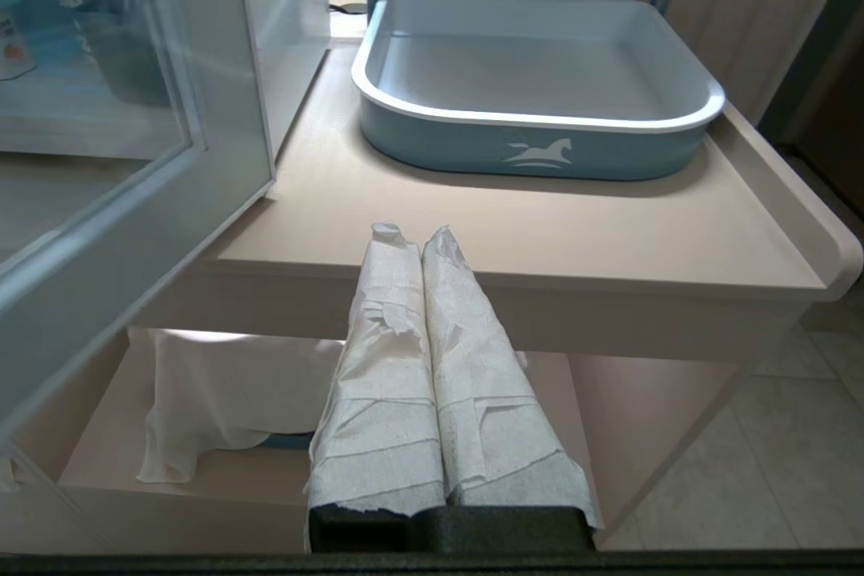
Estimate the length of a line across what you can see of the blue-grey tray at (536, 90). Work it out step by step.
Actual size ≈ 33.8 cm
Endpoints: (358, 90), (722, 90)
Size in the image = 722 − 358 = 364 px
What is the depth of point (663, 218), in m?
0.44
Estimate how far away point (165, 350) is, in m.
0.69
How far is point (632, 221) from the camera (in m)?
0.44
